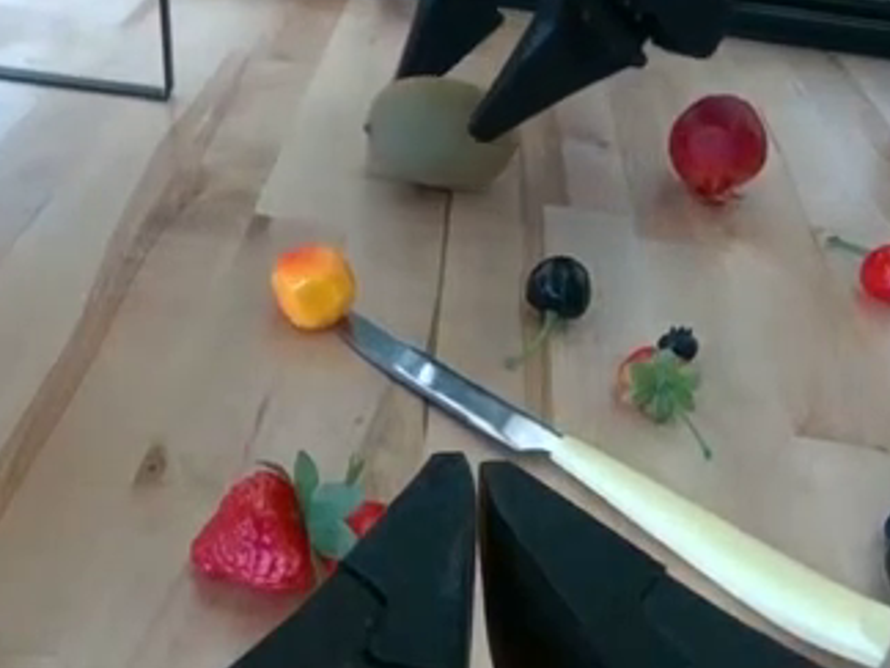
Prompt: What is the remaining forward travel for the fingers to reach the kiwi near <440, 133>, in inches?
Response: Approx. 12.4 in

